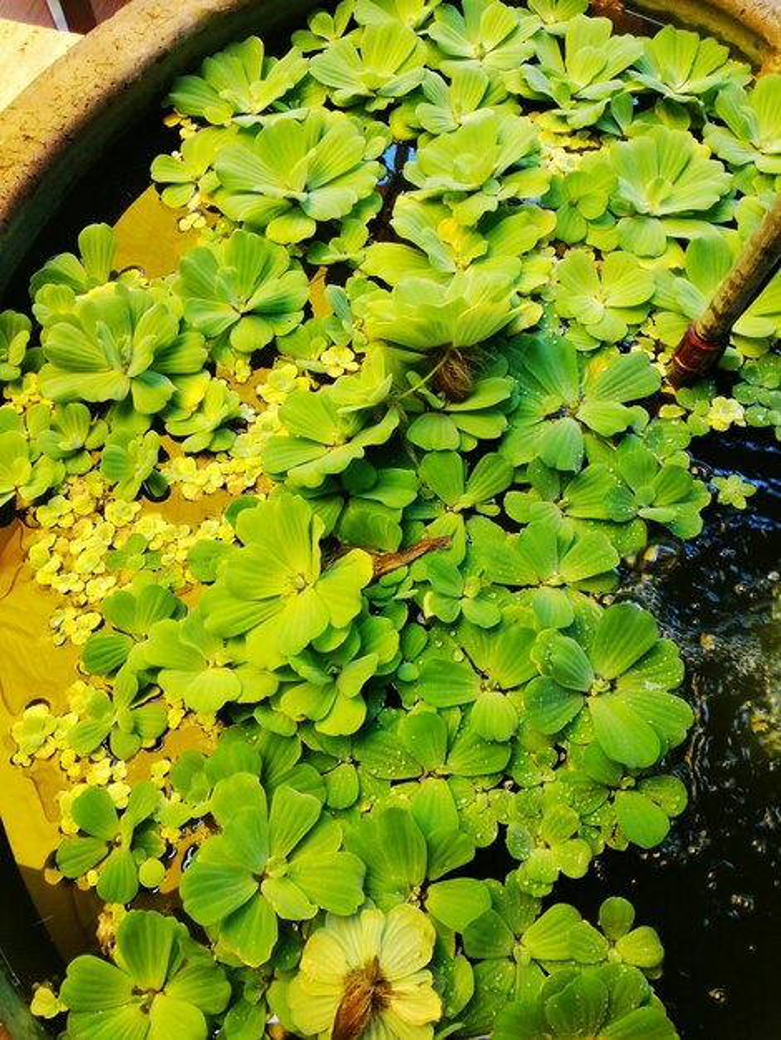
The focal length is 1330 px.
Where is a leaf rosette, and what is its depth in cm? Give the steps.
Pixel: (268, 868)
Endpoints: (208, 931), (321, 806)
Size in pixels = √((321 - 208)² + (931 - 806)²) = 169 px
Actual size ≈ 9.8 cm
Distance = focal length · actual size / size in pixels = 1330 · 9.8 / 169 = 77.1 cm
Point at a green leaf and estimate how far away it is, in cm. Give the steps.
Pixel: (622, 638)
Endpoints: (599, 673), (642, 608)
Size in pixels = √((642 - 599)² + (673 - 608)²) = 78 px
Actual size ≈ 4.9 cm
Distance = focal length · actual size / size in pixels = 1330 · 4.9 / 78 = 83.6 cm
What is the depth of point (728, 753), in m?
0.846
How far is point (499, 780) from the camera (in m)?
0.827
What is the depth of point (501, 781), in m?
0.832
